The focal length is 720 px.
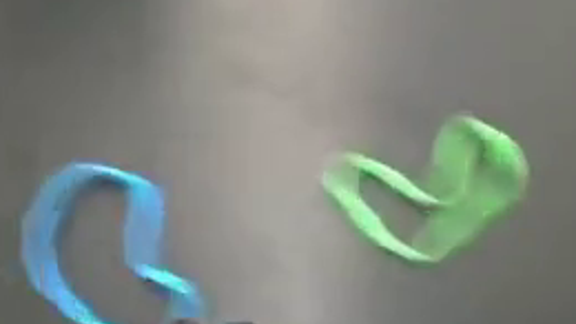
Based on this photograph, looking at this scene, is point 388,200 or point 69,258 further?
point 388,200

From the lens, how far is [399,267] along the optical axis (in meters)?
0.253

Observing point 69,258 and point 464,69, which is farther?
point 464,69

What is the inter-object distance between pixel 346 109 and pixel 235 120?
4.0cm

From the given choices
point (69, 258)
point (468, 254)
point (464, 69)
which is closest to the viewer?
point (69, 258)

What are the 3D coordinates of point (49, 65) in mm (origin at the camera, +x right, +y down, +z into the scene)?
(-88, -36, 257)

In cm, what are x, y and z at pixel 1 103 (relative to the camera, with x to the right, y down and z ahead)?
(-10.4, -2.2, 25.0)

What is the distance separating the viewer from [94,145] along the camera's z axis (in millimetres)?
251

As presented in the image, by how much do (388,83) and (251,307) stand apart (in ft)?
0.313

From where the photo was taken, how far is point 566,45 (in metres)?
0.286

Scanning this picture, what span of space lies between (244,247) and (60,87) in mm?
89

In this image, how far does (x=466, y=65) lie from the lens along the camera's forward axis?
27.9 centimetres

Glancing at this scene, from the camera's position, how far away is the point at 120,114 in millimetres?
255

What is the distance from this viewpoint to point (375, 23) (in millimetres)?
279

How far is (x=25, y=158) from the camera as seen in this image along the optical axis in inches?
9.67

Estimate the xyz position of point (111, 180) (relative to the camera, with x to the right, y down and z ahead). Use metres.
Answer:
(-0.062, 0.006, 0.248)

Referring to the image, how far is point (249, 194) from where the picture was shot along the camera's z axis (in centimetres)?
25.3

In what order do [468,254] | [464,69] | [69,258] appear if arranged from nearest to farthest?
1. [69,258]
2. [468,254]
3. [464,69]

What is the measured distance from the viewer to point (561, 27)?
288mm

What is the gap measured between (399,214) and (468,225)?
0.93 inches

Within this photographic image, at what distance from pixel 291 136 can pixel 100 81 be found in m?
0.072

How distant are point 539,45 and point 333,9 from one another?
0.246 feet
